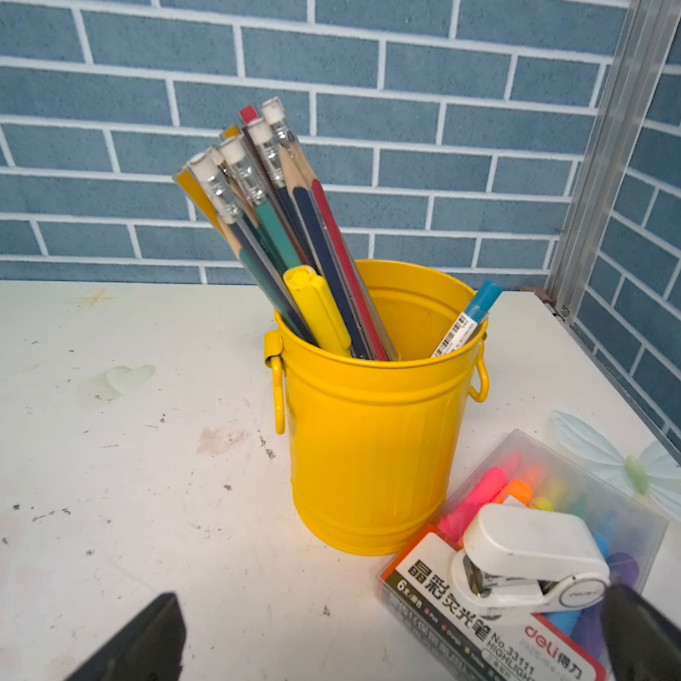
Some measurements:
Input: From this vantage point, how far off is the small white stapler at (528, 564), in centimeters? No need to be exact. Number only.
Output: 17
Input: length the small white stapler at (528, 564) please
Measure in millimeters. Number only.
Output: 63
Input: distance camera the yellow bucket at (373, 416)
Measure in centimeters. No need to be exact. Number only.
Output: 17
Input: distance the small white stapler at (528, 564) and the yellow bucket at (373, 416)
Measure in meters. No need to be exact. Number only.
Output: 0.08
